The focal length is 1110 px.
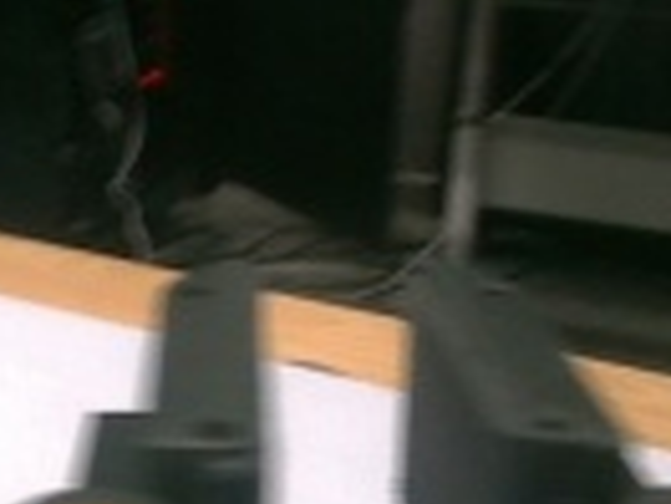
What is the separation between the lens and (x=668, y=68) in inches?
84.40

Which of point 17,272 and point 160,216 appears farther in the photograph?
point 160,216

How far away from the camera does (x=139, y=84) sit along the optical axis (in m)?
2.344

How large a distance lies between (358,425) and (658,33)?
6.045 feet

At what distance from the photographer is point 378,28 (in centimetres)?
223.7

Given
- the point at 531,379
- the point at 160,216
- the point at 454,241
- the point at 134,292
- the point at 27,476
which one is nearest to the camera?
the point at 531,379

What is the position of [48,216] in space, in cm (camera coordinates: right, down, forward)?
(-51.0, -6.4, 191.6)

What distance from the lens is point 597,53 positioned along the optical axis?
2170 millimetres

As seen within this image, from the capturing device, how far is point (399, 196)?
2275mm

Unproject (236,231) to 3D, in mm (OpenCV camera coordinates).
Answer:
(-226, -45, 2451)

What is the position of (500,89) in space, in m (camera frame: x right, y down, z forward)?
(0.317, -0.319, 2.232)

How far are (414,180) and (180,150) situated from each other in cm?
56.2

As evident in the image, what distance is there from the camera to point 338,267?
2331 mm

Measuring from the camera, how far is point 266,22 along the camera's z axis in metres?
2.327

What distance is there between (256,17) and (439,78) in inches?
17.46

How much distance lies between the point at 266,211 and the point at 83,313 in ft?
6.308

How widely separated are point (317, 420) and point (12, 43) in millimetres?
1475

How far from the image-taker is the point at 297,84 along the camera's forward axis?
7.703 ft

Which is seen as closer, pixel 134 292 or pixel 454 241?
pixel 134 292

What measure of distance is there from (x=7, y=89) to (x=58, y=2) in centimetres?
27.8

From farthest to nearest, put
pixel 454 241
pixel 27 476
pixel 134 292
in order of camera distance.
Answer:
pixel 454 241 → pixel 134 292 → pixel 27 476

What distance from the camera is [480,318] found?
94 mm

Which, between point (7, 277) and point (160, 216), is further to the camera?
point (160, 216)
